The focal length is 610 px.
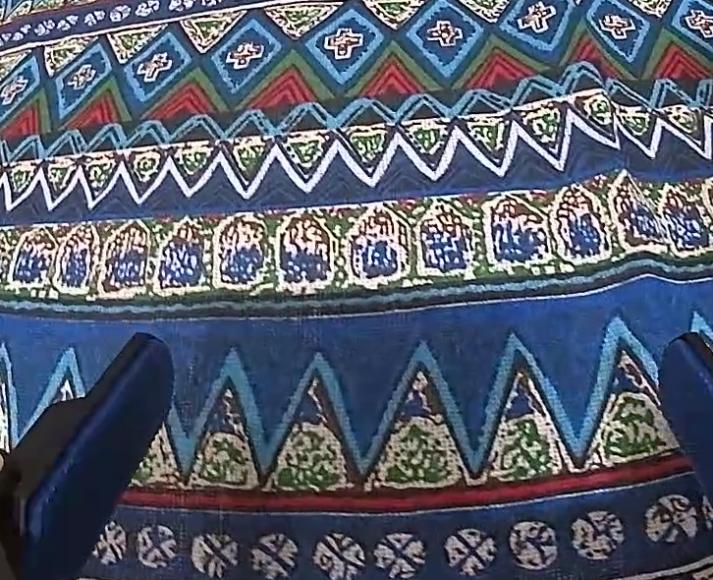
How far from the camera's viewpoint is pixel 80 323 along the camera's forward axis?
0.550ft

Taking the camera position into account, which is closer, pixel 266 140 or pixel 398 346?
pixel 398 346

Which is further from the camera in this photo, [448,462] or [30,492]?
[448,462]

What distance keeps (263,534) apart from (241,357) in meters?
0.047

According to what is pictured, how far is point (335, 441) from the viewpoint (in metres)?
0.143

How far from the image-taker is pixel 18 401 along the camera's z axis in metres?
0.158

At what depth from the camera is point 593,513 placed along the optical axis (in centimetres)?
12.6

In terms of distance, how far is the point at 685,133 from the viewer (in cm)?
16.7

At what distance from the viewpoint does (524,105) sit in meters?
0.180

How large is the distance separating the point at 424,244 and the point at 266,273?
4.4 cm

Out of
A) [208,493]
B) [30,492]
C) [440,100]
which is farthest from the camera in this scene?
[440,100]

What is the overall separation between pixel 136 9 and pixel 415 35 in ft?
0.432

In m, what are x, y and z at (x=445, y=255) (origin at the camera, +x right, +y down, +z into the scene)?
(0.024, -0.009, 0.162)

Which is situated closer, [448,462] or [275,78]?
[448,462]

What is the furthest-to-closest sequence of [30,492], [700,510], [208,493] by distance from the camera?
1. [208,493]
2. [700,510]
3. [30,492]

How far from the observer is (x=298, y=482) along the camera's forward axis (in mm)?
140

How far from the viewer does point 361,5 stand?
0.709 feet

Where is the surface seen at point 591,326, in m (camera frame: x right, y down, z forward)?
(0.059, 0.011, 0.146)

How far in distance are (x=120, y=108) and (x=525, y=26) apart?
0.506 feet

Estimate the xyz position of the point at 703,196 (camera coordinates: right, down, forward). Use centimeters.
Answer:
(10.3, -2.4, 15.7)

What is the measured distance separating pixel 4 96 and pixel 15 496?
0.215 metres

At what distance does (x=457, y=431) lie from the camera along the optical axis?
141 mm
